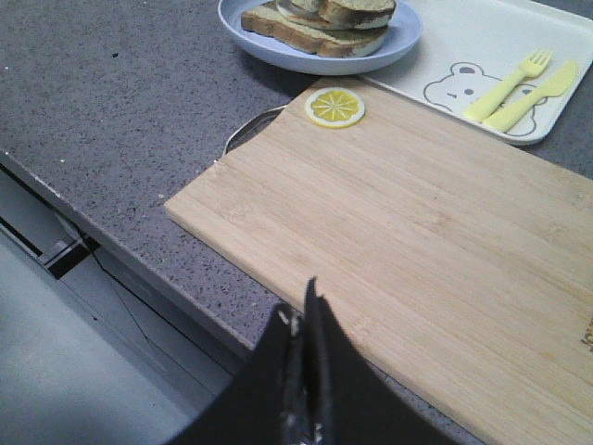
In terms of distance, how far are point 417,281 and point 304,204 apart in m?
0.106

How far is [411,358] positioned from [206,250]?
0.171 meters

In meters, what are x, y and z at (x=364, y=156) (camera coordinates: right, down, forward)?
(0.063, -0.049, 0.403)

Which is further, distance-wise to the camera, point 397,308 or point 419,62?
point 419,62

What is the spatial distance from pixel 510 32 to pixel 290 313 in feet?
1.876

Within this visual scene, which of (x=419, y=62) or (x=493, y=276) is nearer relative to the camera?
(x=493, y=276)

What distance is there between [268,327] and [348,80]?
412 mm

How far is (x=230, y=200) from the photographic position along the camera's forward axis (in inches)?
14.61

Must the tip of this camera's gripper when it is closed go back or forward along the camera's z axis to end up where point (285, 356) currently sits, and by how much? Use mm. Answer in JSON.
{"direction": "back", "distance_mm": 31}

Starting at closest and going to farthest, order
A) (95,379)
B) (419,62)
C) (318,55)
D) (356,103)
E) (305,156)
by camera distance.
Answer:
(305,156) < (356,103) < (318,55) < (419,62) < (95,379)

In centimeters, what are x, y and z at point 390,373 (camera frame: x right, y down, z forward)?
(6.2, 10.2, 29.1)

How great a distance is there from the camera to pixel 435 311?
30.8 cm

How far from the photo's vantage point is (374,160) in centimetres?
39.9

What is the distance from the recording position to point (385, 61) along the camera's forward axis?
457 millimetres

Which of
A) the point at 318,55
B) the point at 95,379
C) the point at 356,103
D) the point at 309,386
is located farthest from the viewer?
the point at 95,379

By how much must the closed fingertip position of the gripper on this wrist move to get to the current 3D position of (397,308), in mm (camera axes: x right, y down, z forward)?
(67, 34, 194)

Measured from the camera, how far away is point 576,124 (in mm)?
453

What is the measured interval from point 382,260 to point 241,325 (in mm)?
112

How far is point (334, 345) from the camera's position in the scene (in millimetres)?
89

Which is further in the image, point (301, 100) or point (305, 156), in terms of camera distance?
point (301, 100)

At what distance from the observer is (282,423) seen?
65 millimetres

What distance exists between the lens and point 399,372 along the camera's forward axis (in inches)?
11.22

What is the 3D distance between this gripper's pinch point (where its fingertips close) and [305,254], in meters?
0.222

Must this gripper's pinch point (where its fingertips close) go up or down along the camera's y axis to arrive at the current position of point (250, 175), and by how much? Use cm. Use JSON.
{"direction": "up", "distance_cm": 6.3}

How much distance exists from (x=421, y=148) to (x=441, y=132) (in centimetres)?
3.1

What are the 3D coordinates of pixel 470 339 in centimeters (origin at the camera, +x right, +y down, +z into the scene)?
(11.4, 8.2, 29.5)

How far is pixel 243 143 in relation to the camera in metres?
0.431
